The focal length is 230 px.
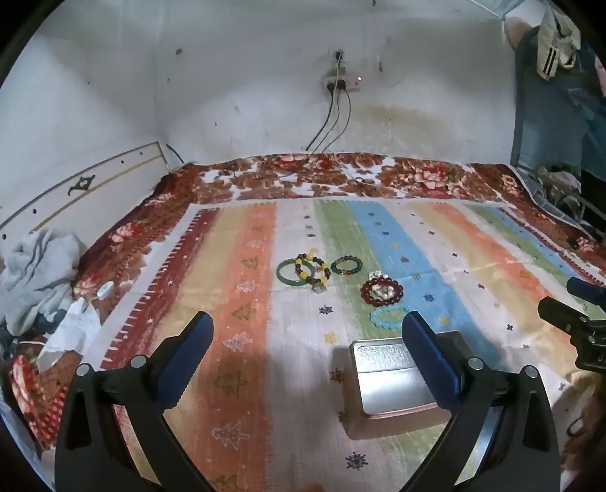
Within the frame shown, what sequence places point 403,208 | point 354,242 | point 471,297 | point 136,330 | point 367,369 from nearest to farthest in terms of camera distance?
point 367,369 < point 136,330 < point 471,297 < point 354,242 < point 403,208

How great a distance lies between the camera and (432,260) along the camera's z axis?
467 mm

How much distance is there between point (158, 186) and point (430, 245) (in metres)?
1.10

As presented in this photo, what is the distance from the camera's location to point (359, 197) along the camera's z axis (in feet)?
2.60

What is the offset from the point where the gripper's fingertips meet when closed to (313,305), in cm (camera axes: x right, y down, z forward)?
(1.1, 5.6, 24.1)

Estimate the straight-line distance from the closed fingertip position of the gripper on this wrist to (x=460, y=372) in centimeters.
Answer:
9.0

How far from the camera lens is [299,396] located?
0.759 feet

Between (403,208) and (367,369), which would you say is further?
(403,208)

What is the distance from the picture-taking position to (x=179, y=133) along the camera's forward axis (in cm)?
100.7

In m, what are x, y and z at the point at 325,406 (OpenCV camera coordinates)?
(0.021, 0.179, 0.222)

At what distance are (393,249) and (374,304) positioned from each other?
18.9cm

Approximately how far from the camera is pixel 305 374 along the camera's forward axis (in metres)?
0.26

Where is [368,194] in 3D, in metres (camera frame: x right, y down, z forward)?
(0.226, -0.204, 0.825)

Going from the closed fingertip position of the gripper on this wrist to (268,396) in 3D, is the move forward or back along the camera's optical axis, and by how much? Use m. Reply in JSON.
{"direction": "forward", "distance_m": 0.098}

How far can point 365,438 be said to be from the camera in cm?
17.8

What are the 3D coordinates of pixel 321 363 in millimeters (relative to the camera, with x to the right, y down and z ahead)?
(18, 147, 276)

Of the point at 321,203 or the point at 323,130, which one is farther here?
the point at 323,130

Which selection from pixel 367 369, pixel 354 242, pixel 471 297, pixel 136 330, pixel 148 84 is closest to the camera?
pixel 367 369

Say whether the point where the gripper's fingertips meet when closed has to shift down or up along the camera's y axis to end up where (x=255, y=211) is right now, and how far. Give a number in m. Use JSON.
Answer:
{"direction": "up", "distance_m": 0.151}

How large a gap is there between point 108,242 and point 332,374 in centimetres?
71.0

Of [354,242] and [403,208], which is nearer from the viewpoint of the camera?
[354,242]

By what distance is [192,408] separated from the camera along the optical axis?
0.663 feet

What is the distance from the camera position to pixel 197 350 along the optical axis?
0.09 m

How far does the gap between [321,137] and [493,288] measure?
3.246 feet

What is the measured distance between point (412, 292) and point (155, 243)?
63.2cm

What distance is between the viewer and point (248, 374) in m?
0.25

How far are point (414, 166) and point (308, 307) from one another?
0.93m
